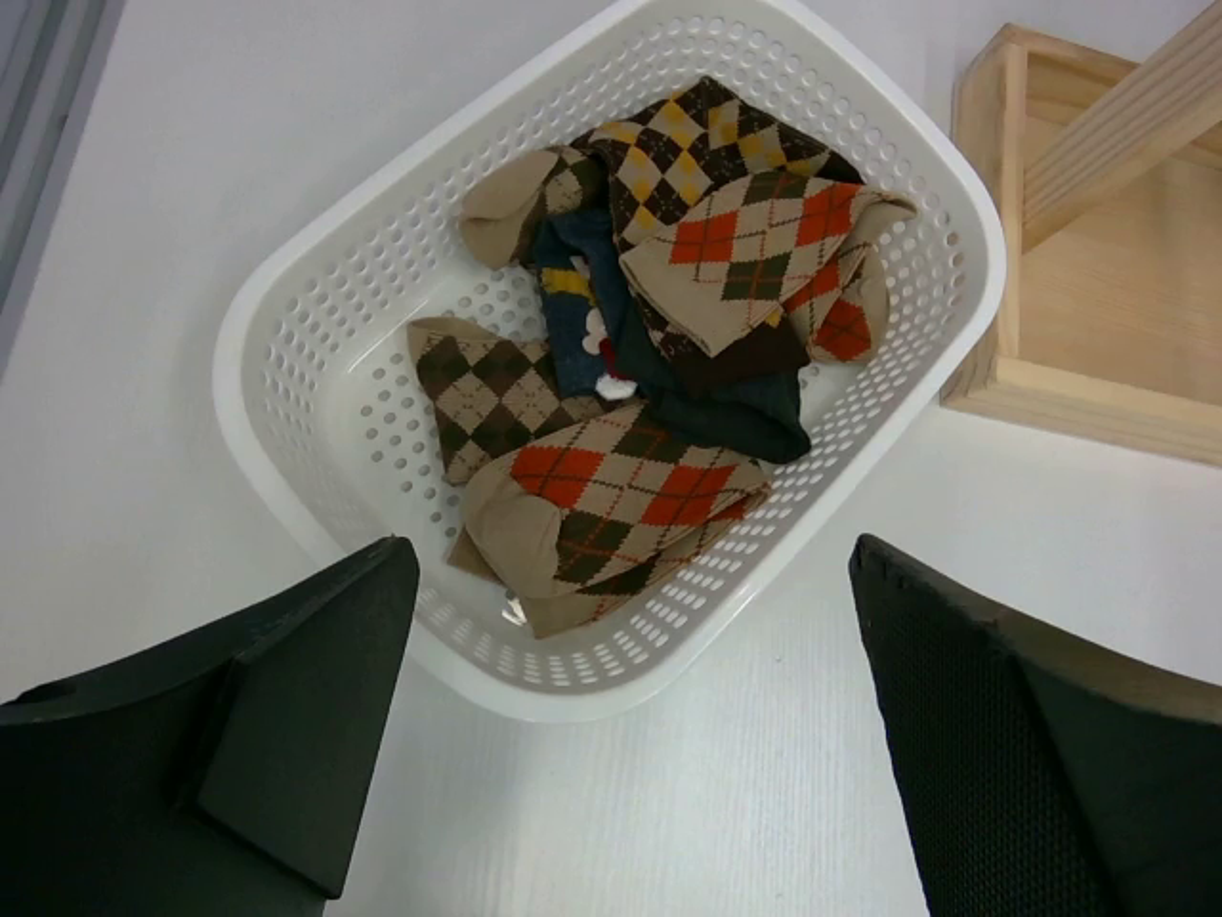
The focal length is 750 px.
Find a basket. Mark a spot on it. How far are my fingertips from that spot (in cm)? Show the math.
Where the fingertips would meet: pixel (625, 555), depth ≈ 14.9 cm
Basket: pixel (325, 411), depth ≈ 36.8 cm
Ahead = object depth − fingertip depth = 36.8 − 14.9 = 21.9 cm
Right of the fingertips ≈ -14.7 cm
Down from the fingertips ≈ -4.3 cm
Total distance = √(ahead² + right² + down²) = √(21.9² + (-14.7)² + (-4.3)²) = 26.7 cm
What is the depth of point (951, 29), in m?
0.512
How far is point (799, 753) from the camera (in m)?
0.382
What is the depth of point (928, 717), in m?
0.110
